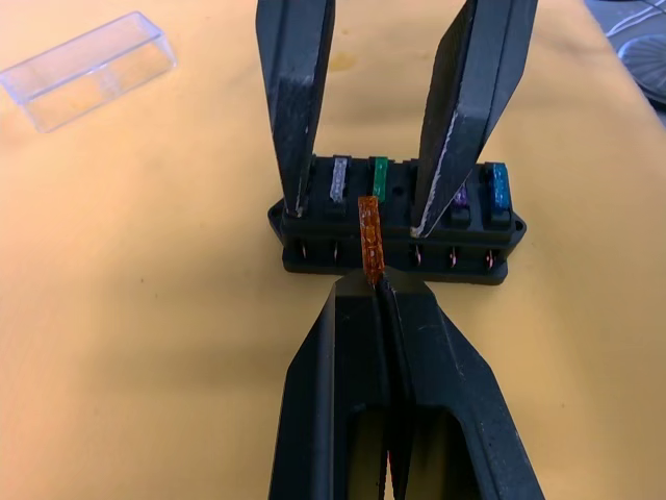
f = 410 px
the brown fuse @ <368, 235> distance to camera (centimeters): 9.3
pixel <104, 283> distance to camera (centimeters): 17.7
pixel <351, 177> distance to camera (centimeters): 16.3
